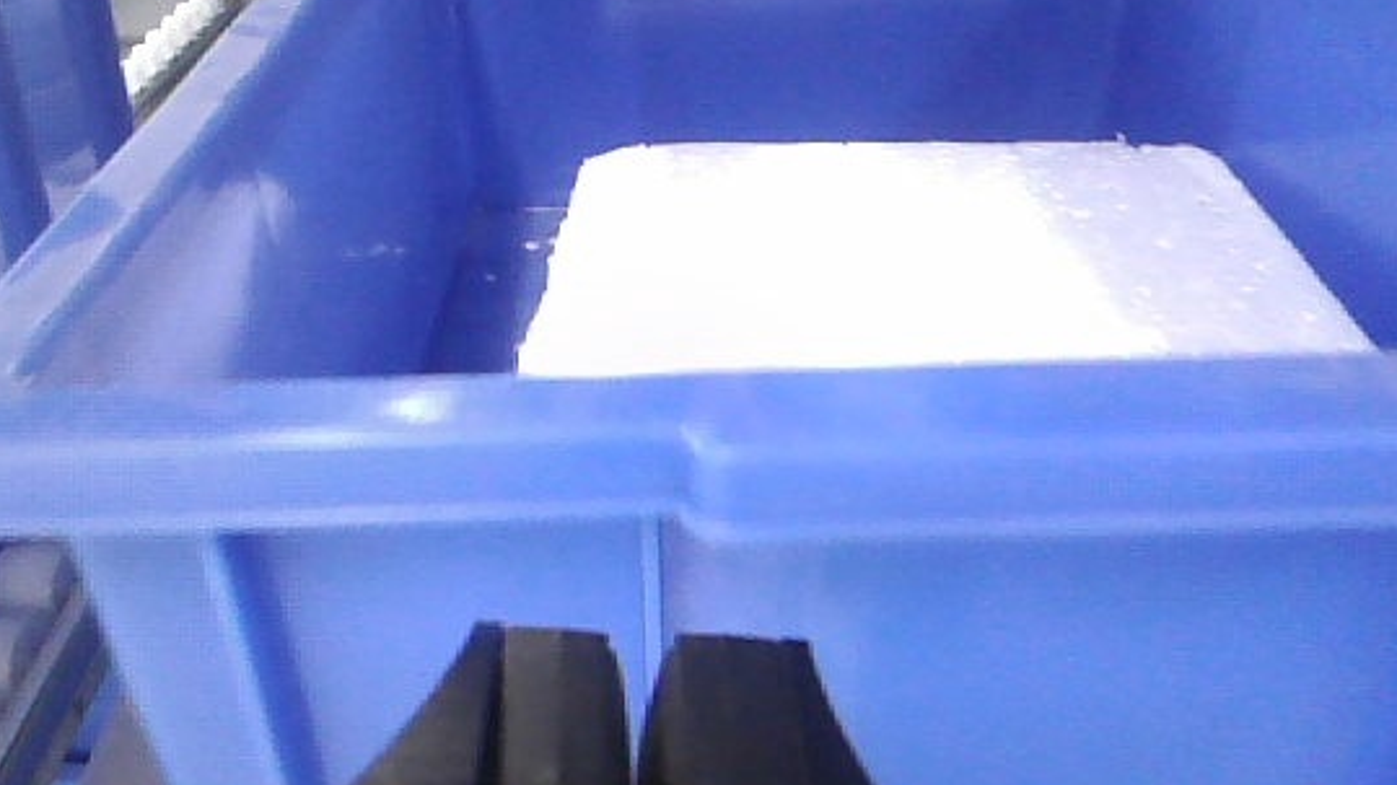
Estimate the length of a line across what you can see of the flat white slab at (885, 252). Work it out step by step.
True size ≈ 23.5 cm
Opposite edges: (547, 264), (1288, 239)
Apparent size = √((1288 − 547)² + (264 − 239)²) = 741 px
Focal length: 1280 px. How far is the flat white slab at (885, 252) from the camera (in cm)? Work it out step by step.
Distance = focal length × true size / apparent size = 1280 × 23.5 / 741 = 40.6 cm
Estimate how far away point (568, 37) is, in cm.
59.2
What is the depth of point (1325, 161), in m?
0.42
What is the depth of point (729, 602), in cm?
19.6
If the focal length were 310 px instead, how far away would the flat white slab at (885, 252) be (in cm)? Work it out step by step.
Distance = focal length × true size / apparent size = 310 × 23.5 / 741 = 9.8 cm
